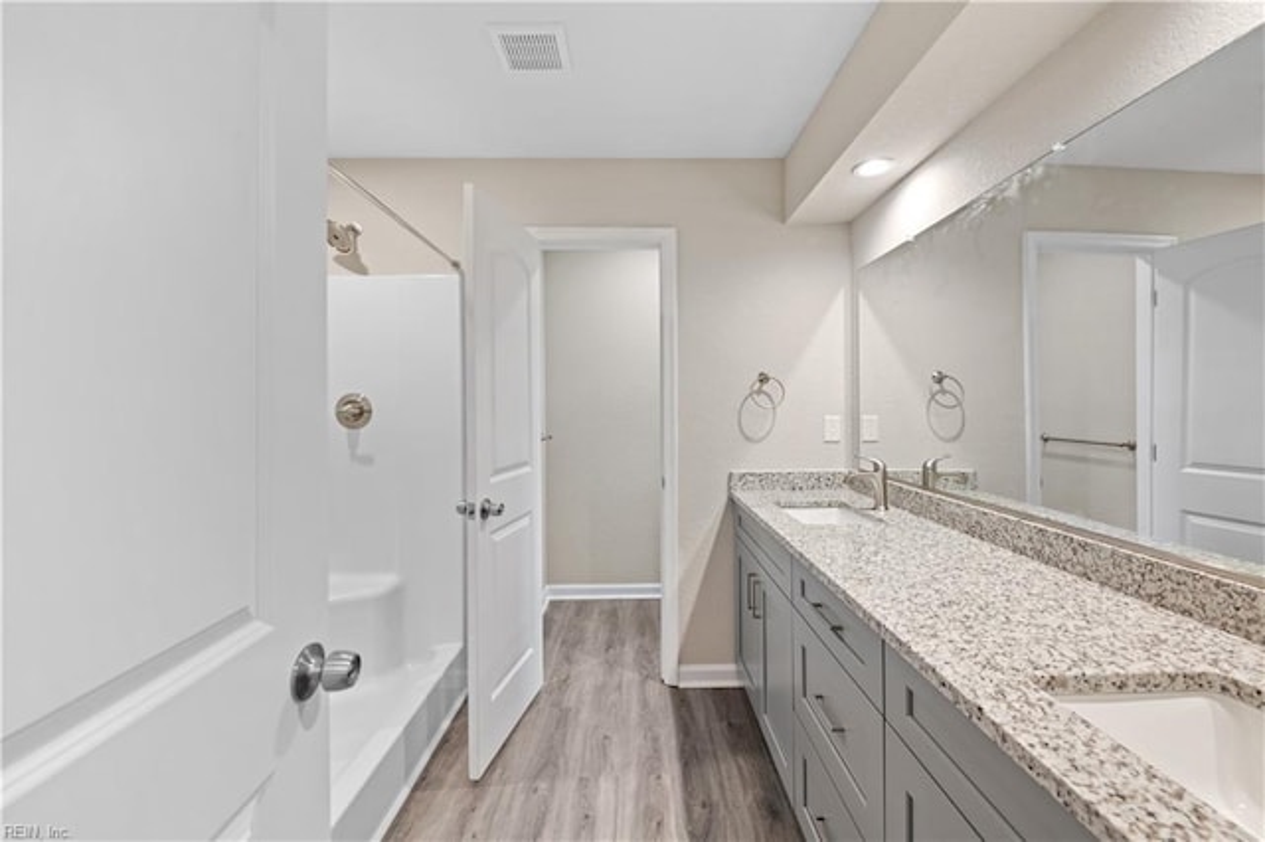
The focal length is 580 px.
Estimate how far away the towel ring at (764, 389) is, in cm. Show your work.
Edge pixels: (751, 383), (785, 399)
Real size ≈ 17.5 cm
Apparent size = √((785 − 751)² + (399 − 383)²) = 38 px
Distance = focal length × real size / apparent size = 580 × 17.5 / 38 = 267.1 cm
